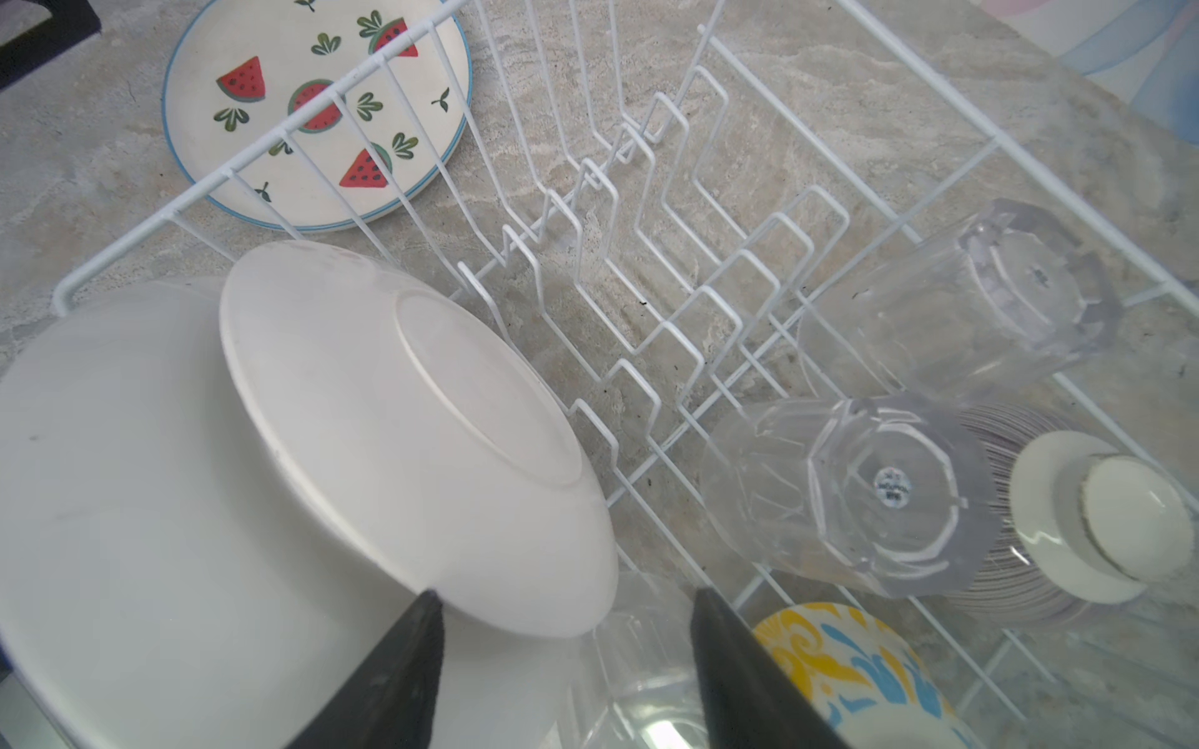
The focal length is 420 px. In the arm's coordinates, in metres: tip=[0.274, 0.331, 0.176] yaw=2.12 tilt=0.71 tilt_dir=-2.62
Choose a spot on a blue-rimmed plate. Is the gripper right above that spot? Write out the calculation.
Blue-rimmed plate: at (260, 53)
Going straight down, the gripper lands at: (556, 534)
Offset right in the picture ≈ -0.217 m
Offset up in the picture ≈ 0.314 m
Picture right, in the arm's axes = (cos(yaw), sin(yaw)) = (cos(2.12), sin(2.12)) = (-0.522, 0.853)
Picture up, in the arm's axes = (-sin(yaw), cos(yaw)) = (-0.853, -0.522)
Move = offset right × picture right + offset up × picture up = -0.217 × (-0.522, 0.853) + 0.314 × (-0.853, -0.522) = (-0.155, -0.349) m
Goal = tip + move = (0.274, 0.331) + (-0.155, -0.349) = (0.119, -0.018) m
Length of the move = √((-0.155)² + (-0.349)²) = 0.382 m
Lined up (within 0.02 m)? 0.382 ≥ 0.02, so no
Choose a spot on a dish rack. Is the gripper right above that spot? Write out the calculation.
Dish rack: at (643, 271)
Going straight down, the gripper lands at: (556, 534)
Offset right in the picture ≈ 0.058 m
Offset up in the picture ≈ 0.158 m
Picture right, in the arm's axes = (cos(yaw), sin(yaw)) = (cos(2.12), sin(2.12)) = (-0.522, 0.853)
Picture up, in the arm's axes = (-sin(yaw), cos(yaw)) = (-0.853, -0.522)
Move = offset right × picture right + offset up × picture up = 0.058 × (-0.522, 0.853) + 0.158 × (-0.853, -0.522) = (-0.165, -0.033) m
Goal = tip + move = (0.274, 0.331) + (-0.165, -0.033) = (0.109, 0.298) m
Length of the move = √((-0.165)² + (-0.033)²) = 0.168 m
Lined up (within 0.02 m)? 0.168 ≥ 0.02, so no
